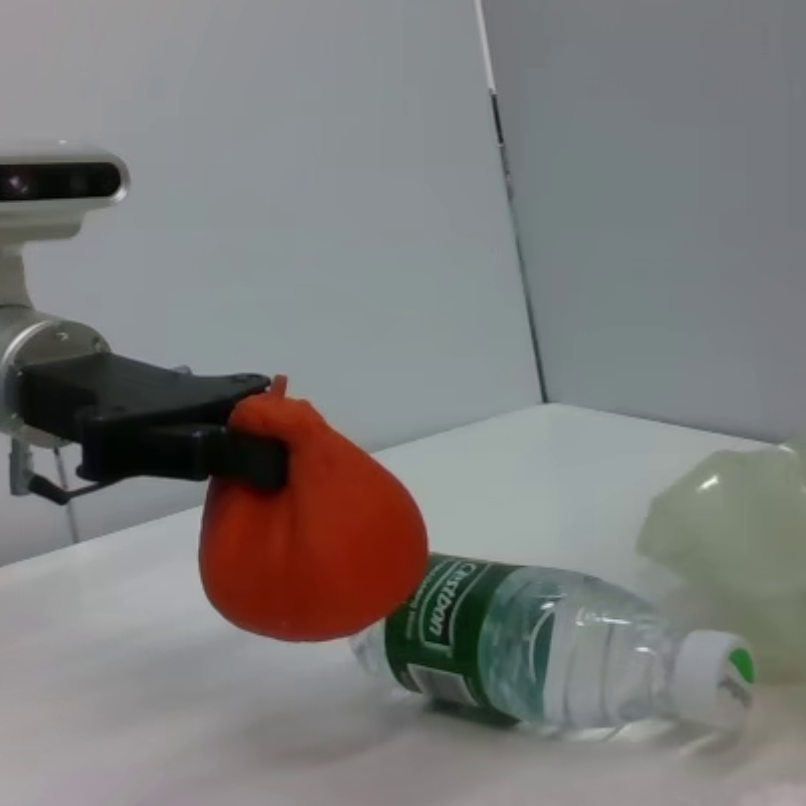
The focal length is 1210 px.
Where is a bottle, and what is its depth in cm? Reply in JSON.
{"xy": [554, 648], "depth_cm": 46.4}
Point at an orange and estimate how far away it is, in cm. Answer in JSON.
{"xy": [307, 528], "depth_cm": 43.3}
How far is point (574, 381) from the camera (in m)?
1.023
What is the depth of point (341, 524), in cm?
43.4
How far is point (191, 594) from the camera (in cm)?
73.6
